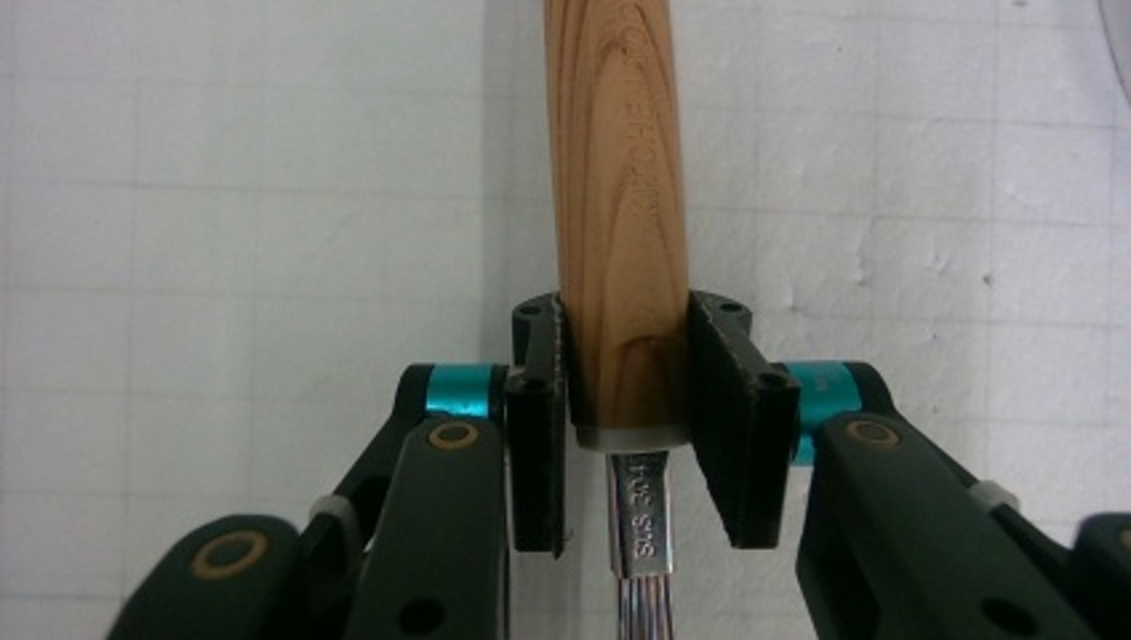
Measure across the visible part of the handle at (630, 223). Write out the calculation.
Physical span ≈ 1.7 cm
Endpoints: (559, 228), (681, 221)
Apparent span = √((681 − 559)² + (228 − 221)²) = 122 px
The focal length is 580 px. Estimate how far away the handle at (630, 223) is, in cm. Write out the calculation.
Depth = focal length × physical span / apparent span = 580 × 1.7 / 122 = 8.1 cm
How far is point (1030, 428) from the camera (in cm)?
12.4
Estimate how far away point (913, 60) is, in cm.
12.4
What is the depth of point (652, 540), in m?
0.086
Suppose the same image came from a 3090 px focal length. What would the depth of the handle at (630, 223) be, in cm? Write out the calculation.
Depth = focal length × physical span / apparent span = 3090 × 1.7 / 122 = 43.1 cm
